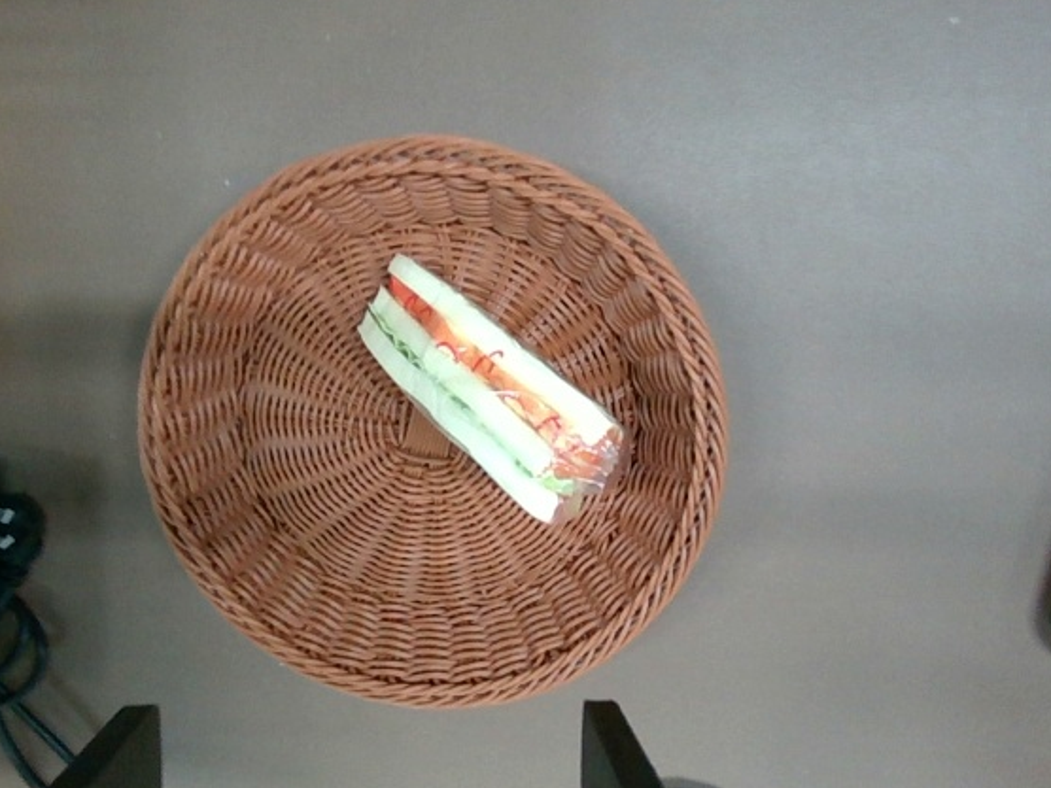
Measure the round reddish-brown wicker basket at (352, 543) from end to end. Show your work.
Physical size ≈ 28.7 cm
Edges: (140, 421), (724, 421)
Apparent size = 724 − 140 = 584 px
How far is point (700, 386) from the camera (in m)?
0.34
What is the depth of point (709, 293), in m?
0.39
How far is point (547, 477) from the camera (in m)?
0.28
